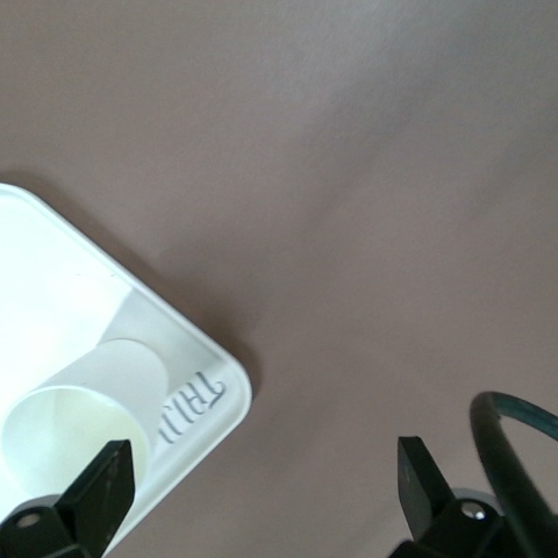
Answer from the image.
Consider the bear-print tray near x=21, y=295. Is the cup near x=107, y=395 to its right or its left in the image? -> right
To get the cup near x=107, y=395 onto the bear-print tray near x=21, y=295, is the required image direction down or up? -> up
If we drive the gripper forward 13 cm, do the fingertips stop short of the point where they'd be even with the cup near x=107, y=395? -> no
